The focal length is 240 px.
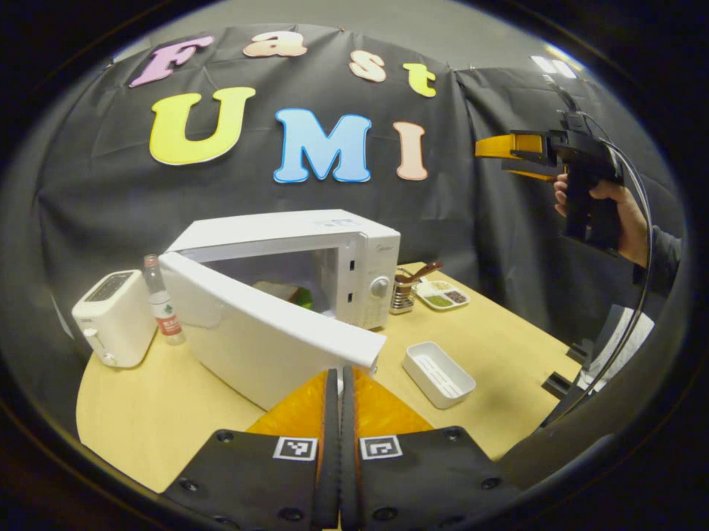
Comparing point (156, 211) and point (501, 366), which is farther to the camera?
point (156, 211)

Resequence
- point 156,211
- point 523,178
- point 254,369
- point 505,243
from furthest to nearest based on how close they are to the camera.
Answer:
point 505,243 → point 523,178 → point 156,211 → point 254,369

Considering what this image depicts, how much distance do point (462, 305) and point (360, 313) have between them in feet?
1.244

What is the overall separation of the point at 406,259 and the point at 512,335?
0.591 meters

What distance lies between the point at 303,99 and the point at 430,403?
1029 mm

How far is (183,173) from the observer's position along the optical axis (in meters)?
0.514

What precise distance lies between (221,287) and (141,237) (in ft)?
2.024

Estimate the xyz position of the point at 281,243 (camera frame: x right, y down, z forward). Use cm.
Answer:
(-12.6, -4.5, 39.2)

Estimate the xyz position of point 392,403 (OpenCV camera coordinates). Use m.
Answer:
(0.020, 0.076, 0.095)

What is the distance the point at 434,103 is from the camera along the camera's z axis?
830 mm

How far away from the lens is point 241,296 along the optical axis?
7.11 inches

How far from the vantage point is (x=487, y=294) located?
3.526 feet

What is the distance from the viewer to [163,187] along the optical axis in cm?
49.0

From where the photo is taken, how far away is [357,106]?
0.708 m

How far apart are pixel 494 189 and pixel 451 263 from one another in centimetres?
46.3

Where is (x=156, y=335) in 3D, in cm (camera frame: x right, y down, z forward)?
(-50.9, 20.6, 42.2)

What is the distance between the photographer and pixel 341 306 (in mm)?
531

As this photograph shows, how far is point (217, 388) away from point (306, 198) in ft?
2.260

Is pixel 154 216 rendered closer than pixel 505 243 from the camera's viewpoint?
Yes

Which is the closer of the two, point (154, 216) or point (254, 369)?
point (254, 369)

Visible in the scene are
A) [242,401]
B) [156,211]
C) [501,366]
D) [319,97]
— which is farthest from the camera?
[319,97]

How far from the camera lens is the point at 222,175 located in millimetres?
590

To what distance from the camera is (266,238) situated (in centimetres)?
37.9
